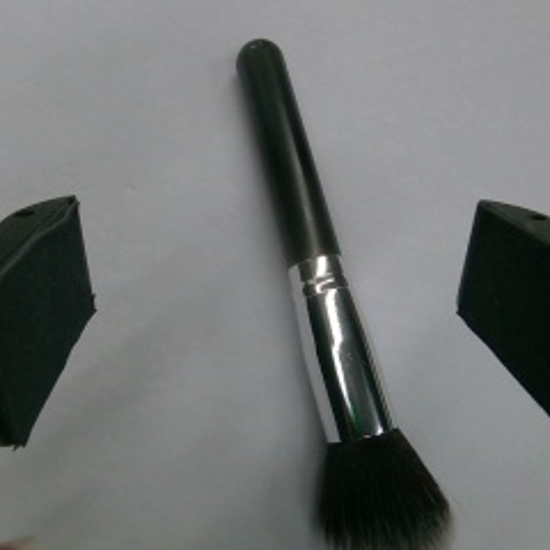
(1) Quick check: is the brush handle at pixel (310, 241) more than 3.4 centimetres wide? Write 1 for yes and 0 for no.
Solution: 0
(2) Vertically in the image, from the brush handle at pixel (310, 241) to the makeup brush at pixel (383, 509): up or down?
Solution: Down.
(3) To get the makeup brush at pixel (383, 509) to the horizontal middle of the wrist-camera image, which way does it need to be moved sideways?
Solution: Left.
